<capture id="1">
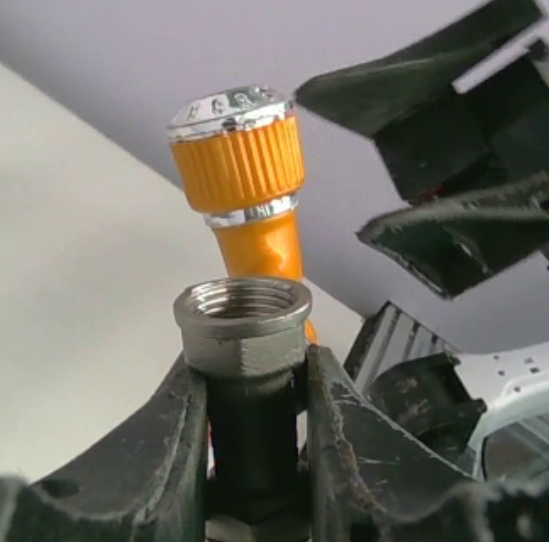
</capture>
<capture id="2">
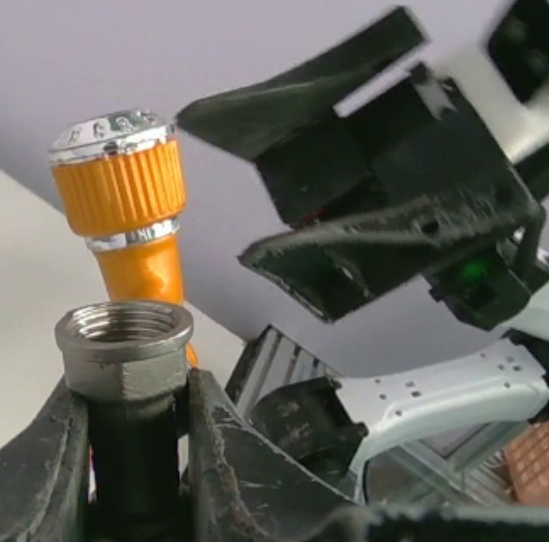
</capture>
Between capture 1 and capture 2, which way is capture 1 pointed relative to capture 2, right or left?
left
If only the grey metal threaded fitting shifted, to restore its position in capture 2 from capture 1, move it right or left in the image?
left
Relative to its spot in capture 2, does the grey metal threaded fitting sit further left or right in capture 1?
right
